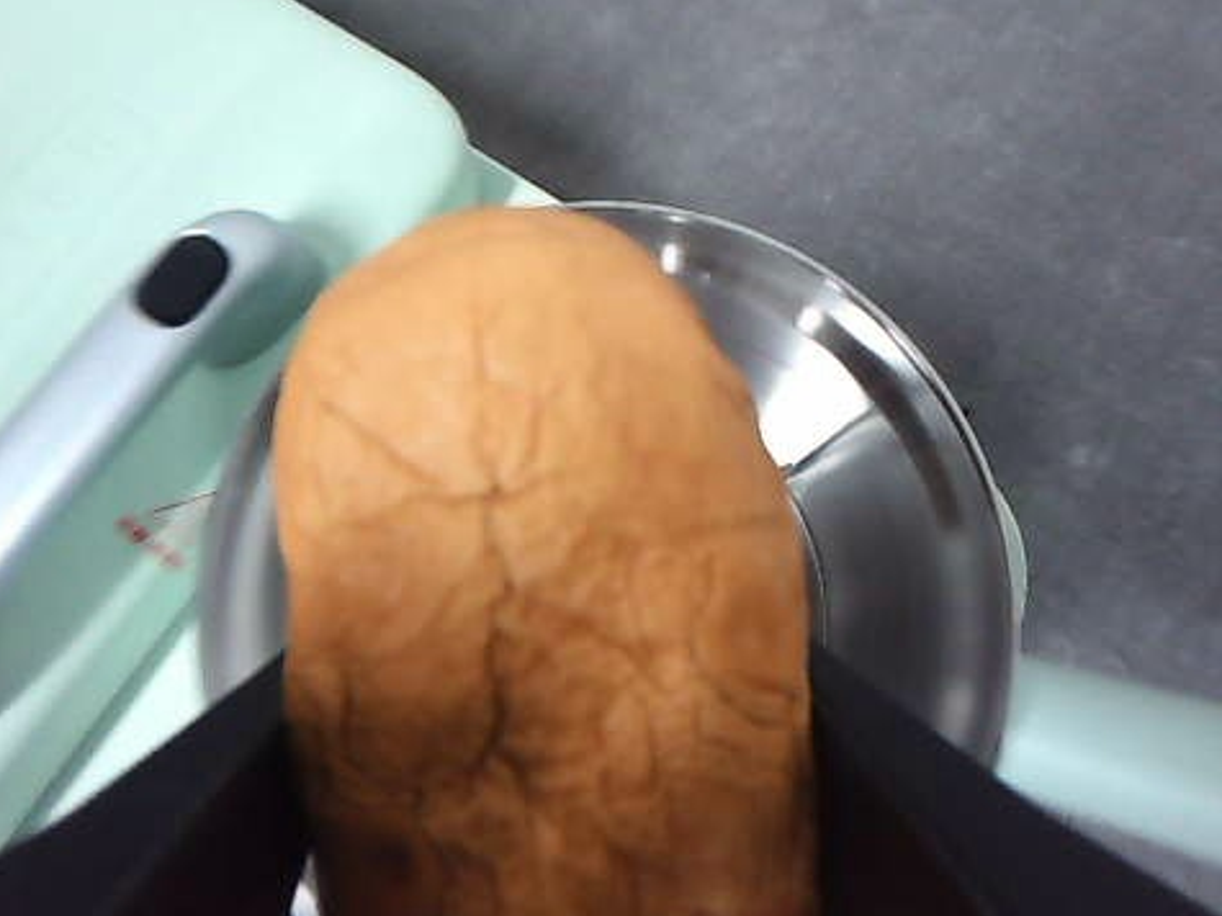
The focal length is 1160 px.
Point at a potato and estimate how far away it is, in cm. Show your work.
Position in the image: (538, 608)
Opposite edges: (286, 625), (808, 606)
Apparent size = √((808 - 286)² + (625 - 606)²) = 522 px
Actual size ≈ 4.7 cm
Depth = focal length · actual size / apparent size = 1160 · 4.7 / 522 = 10.4 cm
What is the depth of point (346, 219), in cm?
30.3
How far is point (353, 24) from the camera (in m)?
0.42
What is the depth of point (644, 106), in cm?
40.9
